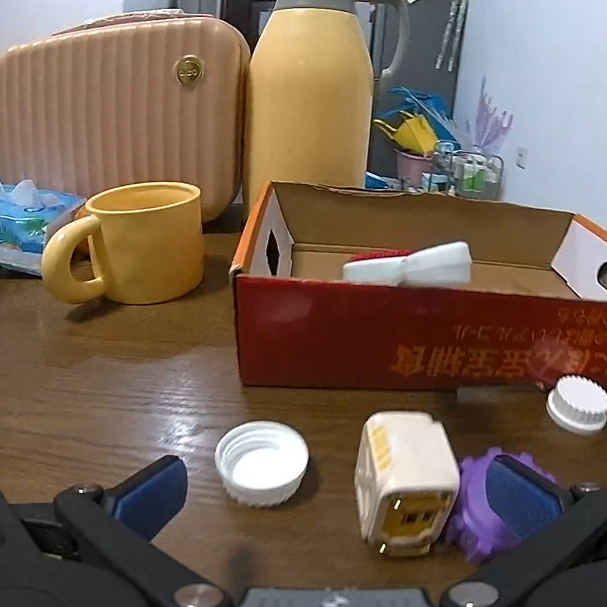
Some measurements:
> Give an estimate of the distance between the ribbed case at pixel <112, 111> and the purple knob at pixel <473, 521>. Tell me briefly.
Looks like 48.6 cm.
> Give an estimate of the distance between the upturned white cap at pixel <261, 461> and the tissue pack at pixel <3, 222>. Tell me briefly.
Looks like 34.8 cm.
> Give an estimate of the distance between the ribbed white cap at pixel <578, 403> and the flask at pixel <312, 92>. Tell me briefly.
Looks like 37.4 cm.
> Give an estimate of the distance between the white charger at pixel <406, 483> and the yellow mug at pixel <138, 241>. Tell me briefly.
Looks like 26.2 cm.
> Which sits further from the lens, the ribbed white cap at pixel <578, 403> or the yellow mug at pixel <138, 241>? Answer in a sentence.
It's the yellow mug.
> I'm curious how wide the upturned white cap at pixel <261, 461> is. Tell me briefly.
Around 4.1 cm, I'd say.
